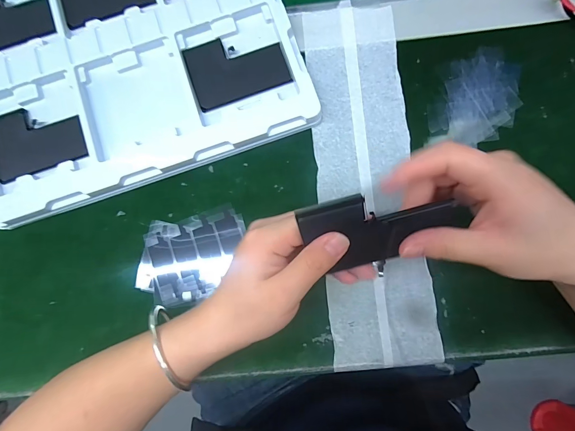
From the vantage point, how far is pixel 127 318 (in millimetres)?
279

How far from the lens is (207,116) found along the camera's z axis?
28.7cm

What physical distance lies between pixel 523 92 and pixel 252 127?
0.255 meters

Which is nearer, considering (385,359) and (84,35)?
(385,359)

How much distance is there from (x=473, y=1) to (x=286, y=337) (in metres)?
0.368

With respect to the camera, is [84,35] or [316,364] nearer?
[316,364]

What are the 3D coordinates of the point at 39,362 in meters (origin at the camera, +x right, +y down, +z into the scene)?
(-0.226, 0.133, 0.281)

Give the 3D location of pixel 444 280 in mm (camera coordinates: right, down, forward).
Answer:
(139, 58, 272)

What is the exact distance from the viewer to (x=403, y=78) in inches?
11.60

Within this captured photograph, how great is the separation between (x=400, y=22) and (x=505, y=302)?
0.279 metres

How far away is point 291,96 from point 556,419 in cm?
113.9

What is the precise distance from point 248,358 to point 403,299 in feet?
0.479

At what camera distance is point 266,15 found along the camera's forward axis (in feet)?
0.977

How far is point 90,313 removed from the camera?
28.3 cm

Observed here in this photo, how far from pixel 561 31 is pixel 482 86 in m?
0.090

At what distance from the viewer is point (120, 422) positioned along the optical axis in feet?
0.719

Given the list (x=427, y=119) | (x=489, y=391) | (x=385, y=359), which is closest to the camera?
(x=385, y=359)

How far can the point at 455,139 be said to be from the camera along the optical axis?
0.287 metres

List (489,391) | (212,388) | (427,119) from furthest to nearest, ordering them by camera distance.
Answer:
(489,391) → (212,388) → (427,119)

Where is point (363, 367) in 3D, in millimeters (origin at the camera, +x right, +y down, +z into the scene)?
(65, 131, 265)

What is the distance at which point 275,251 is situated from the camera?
0.187 meters

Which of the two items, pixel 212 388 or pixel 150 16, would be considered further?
pixel 212 388

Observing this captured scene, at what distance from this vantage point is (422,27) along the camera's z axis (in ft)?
0.983
